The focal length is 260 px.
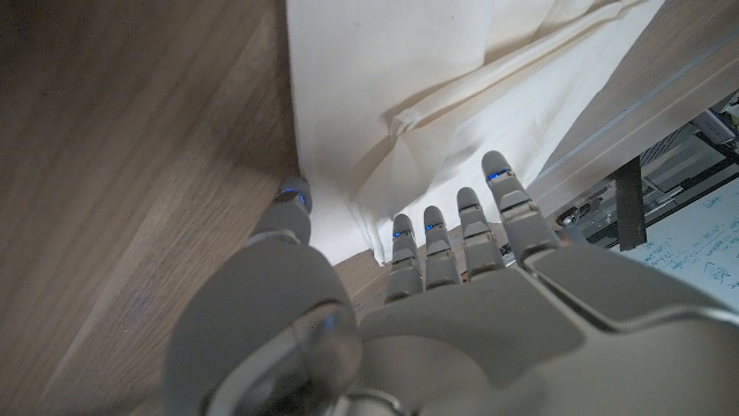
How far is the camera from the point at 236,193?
0.150m

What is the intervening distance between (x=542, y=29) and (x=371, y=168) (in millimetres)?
119

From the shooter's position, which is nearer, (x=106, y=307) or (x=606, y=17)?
(x=606, y=17)

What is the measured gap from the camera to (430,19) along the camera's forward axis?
0.112m

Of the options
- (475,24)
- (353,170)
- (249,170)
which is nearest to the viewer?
(475,24)

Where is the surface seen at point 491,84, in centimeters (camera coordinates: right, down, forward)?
(6.8, -7.1, 14.5)

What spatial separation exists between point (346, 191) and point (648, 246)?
212.1 centimetres

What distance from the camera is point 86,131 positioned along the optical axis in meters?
0.096

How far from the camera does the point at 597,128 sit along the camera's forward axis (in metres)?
0.305

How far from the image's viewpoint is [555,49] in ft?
0.483

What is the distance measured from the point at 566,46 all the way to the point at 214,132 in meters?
0.195

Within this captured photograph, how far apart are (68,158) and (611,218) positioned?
7.254ft

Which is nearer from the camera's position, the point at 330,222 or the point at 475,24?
the point at 475,24

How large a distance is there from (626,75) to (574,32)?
0.509ft

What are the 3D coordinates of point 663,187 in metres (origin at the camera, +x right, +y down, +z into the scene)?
(1.665, -0.172, 1.457)

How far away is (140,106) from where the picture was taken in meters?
0.098

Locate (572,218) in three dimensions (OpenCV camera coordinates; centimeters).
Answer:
(71.1, -0.6, 90.3)

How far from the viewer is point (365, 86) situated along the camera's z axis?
5.01 inches

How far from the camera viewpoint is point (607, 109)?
27.4 centimetres

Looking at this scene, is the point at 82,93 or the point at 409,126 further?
the point at 409,126

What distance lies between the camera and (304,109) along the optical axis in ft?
0.395

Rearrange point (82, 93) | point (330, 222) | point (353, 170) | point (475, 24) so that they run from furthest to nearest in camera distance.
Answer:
point (330, 222)
point (353, 170)
point (475, 24)
point (82, 93)
